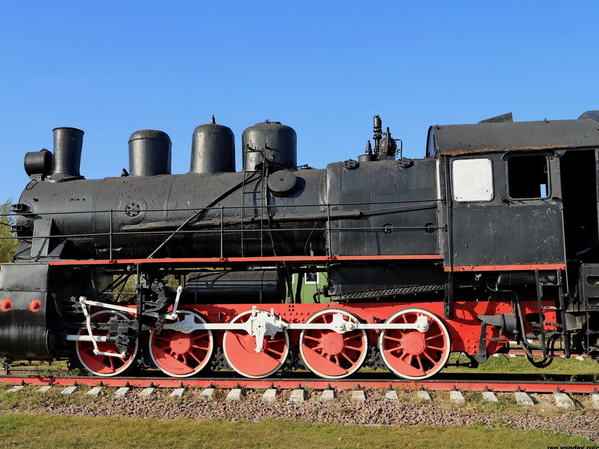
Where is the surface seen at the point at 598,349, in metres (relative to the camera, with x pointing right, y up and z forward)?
(4.57, -1.92, 9.10)

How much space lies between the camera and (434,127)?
971 centimetres

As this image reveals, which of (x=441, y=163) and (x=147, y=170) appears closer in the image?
(x=441, y=163)

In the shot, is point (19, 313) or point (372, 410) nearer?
point (372, 410)

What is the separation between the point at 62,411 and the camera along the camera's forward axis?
840cm

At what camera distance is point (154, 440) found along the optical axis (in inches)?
267

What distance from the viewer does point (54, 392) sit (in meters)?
9.26

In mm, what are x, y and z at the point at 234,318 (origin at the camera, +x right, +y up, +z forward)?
(-1104, -1587, 9981)

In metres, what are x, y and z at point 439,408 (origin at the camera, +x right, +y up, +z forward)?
(1.91, -2.52, 8.10)

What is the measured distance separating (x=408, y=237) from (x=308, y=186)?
1.96m

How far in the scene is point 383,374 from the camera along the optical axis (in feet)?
35.7

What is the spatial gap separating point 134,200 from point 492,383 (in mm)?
6818

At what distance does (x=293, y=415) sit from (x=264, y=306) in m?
2.35

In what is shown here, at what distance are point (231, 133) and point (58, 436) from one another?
6.59 metres

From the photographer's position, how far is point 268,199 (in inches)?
404

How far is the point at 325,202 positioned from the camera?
9981 mm

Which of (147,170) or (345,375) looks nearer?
(345,375)

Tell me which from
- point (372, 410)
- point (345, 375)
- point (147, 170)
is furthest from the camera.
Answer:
point (147, 170)

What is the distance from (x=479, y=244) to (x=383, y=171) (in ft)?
6.51

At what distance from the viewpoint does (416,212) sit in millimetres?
9538

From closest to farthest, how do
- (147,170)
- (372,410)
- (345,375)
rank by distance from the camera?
(372,410)
(345,375)
(147,170)

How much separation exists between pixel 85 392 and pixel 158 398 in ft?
4.22

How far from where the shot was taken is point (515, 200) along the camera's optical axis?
8.97 m
